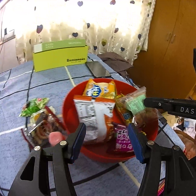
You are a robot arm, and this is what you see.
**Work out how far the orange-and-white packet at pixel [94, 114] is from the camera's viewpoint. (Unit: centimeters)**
15.9 centimeters

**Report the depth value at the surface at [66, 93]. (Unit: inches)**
10.8 inches

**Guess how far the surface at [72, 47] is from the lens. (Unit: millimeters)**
367 millimeters

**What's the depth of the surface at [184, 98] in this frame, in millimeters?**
566 millimeters

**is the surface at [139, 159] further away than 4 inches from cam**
no

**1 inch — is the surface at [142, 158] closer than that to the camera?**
no

